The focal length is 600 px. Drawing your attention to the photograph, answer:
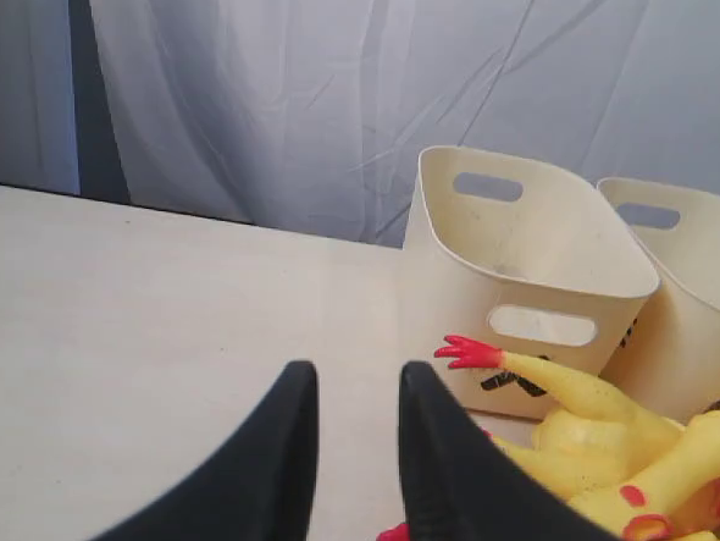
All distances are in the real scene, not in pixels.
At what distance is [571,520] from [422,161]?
1.788 ft

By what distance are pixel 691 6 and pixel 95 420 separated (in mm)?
744

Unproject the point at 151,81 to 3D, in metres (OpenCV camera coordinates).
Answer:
(-0.298, -0.271, 0.853)

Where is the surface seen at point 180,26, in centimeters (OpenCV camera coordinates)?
(-23.6, -32.1, 77.9)

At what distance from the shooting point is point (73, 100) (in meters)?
0.914

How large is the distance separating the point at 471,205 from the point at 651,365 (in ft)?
0.807

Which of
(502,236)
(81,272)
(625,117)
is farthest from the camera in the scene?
(625,117)

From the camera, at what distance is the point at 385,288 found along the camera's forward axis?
638 mm

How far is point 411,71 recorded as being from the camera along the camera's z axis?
739mm

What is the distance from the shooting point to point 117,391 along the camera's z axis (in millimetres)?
454

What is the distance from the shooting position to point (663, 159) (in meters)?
0.802

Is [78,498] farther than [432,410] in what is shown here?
Yes

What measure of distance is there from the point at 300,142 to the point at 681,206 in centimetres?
47.4

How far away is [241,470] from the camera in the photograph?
0.079 meters

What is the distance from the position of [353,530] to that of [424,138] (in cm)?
52.7

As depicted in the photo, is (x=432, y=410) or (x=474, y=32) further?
(x=474, y=32)

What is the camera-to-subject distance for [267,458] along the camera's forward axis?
0.269 ft

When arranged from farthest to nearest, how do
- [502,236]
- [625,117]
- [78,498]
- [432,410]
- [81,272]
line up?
[625,117] → [502,236] → [81,272] → [78,498] → [432,410]

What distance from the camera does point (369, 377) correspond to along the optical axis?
519 mm

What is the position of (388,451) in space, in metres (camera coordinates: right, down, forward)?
(0.021, 0.135, 0.459)

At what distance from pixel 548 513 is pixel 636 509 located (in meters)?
0.342

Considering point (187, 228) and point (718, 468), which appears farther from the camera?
point (187, 228)

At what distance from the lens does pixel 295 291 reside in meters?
0.602
